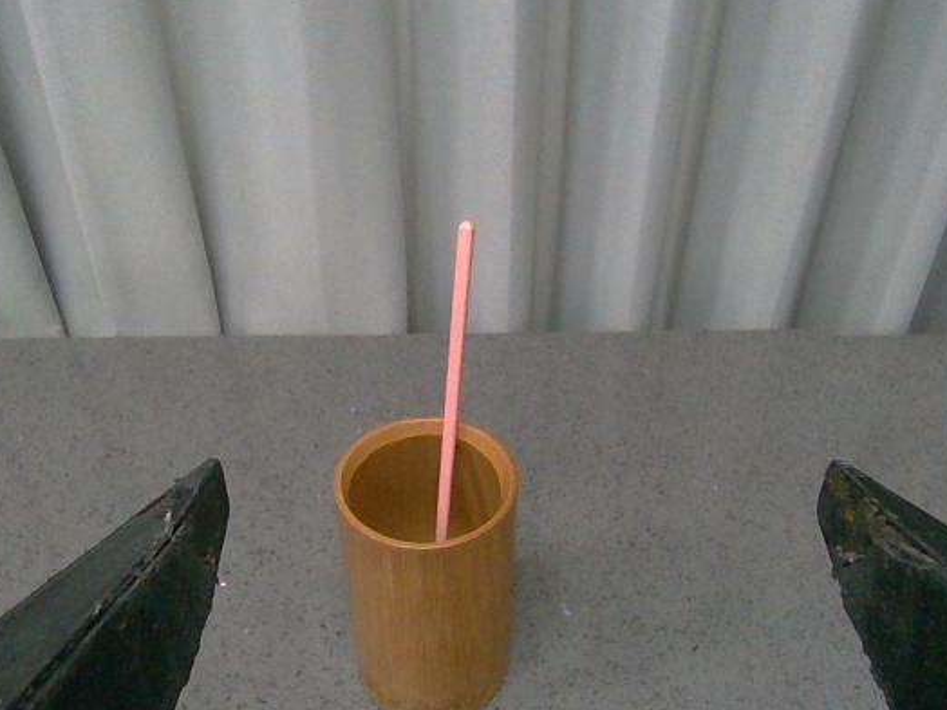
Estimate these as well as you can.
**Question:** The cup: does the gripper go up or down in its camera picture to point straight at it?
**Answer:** Down

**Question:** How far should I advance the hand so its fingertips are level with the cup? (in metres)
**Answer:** Approx. 0.123 m

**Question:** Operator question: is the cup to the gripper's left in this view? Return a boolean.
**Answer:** True

